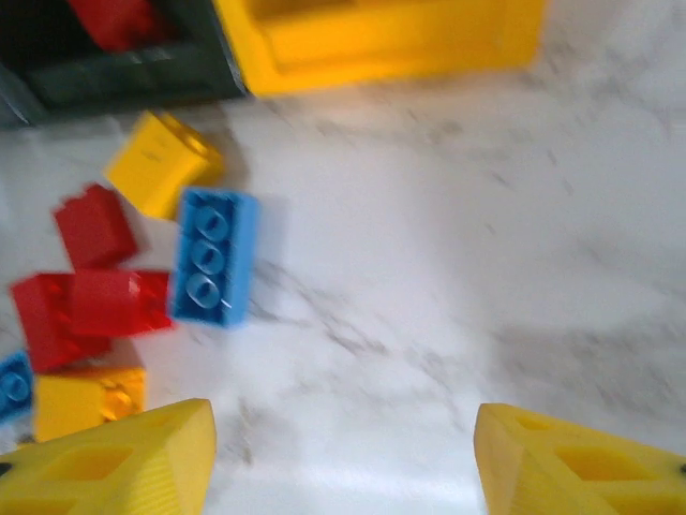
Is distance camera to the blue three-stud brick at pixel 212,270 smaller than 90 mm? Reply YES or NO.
NO
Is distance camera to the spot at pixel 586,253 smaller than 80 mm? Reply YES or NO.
NO
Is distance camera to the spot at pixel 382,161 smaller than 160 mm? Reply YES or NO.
NO
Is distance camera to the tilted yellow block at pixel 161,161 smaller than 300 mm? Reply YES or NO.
YES
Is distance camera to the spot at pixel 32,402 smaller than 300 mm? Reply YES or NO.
YES
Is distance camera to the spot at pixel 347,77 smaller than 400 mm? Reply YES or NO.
YES
